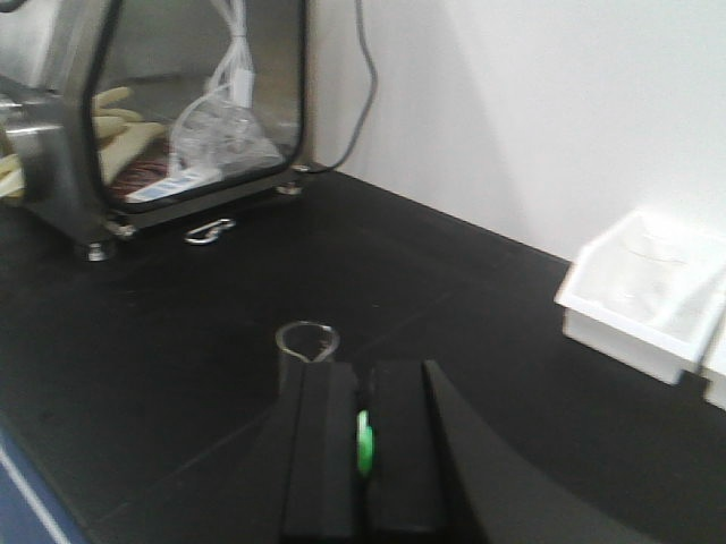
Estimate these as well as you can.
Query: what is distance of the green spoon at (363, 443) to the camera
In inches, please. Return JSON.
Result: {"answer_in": 3.7}
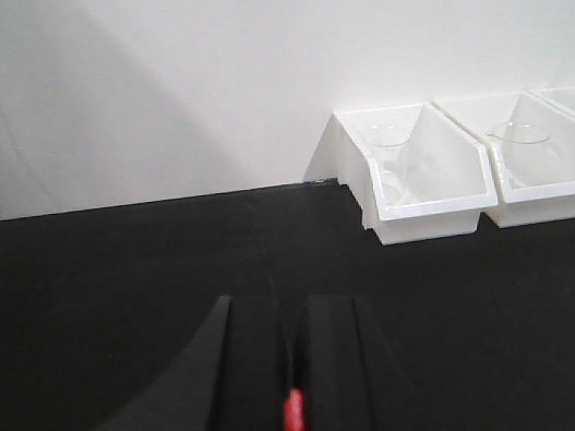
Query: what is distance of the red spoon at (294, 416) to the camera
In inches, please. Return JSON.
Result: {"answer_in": 3.3}
